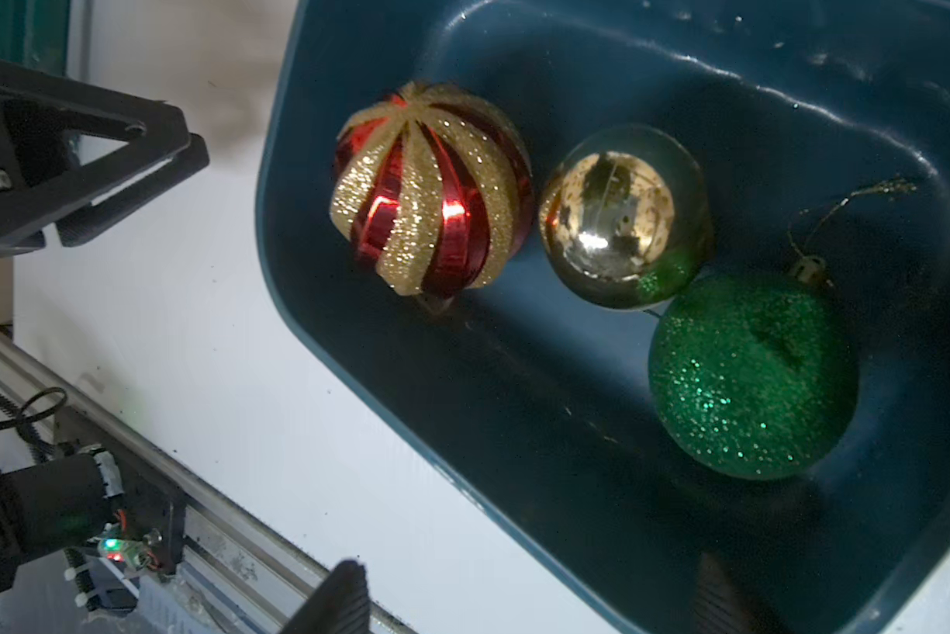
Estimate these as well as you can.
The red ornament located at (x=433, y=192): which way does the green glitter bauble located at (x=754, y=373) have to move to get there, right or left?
Left.
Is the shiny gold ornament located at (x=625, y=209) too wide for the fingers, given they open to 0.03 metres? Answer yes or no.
Yes.
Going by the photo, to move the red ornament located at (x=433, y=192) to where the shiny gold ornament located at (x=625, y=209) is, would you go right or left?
Right.
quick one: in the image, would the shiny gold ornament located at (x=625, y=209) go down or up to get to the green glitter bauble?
Down.
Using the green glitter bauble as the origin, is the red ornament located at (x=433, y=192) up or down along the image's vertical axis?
Up.
